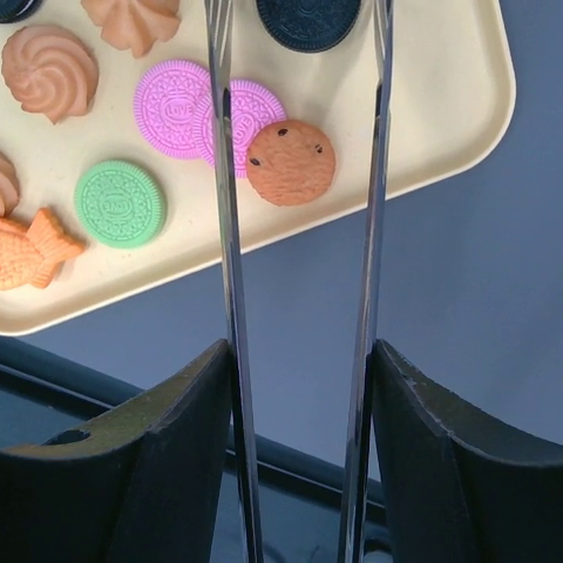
1. If the items were listed from top to bottom as they appear in the image, would the black cookie near (309, 26) come after the orange cookie near (291, 163)?
no
2. Suppose the gripper picks items starting from the bottom of the frame and working up. Which of the black cookie near (309, 26) or the orange cookie near (291, 163) does it pick second?
the black cookie
